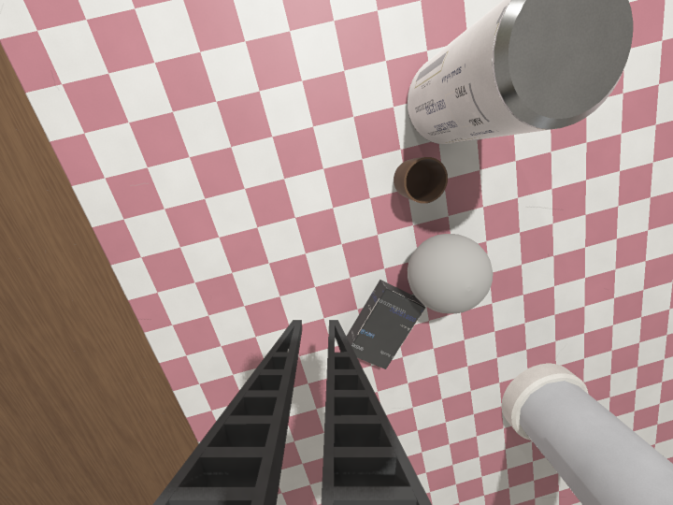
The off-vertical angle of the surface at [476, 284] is 79 deg.
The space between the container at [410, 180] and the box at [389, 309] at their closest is 3 in.
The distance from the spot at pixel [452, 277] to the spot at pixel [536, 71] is 5 in.
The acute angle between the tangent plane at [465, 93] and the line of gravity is 0 deg.
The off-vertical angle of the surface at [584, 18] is 90 deg.
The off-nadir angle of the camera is 17 deg.
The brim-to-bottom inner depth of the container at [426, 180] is 1 in.
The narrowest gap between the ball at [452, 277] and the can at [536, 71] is 3 in.
